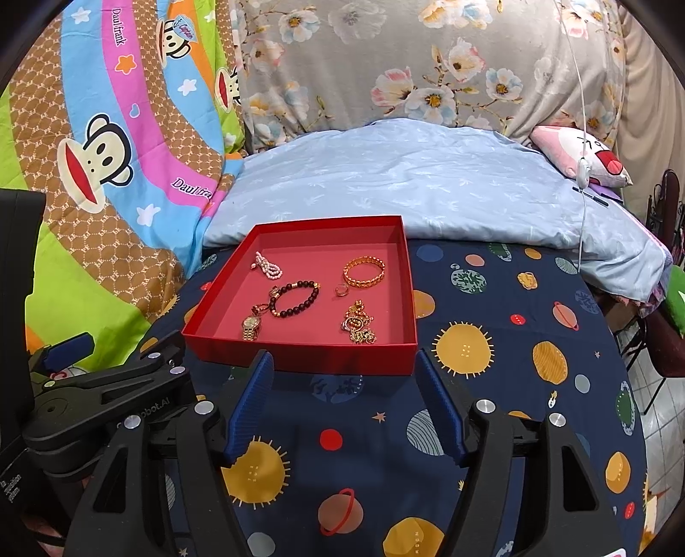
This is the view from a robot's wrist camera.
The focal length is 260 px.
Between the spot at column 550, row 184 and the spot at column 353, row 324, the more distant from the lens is the spot at column 550, row 184.
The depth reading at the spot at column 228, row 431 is 6.2 centimeters.
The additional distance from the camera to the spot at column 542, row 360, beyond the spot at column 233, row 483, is 5.2 centimeters.
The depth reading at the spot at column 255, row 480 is 17.5 centimeters.
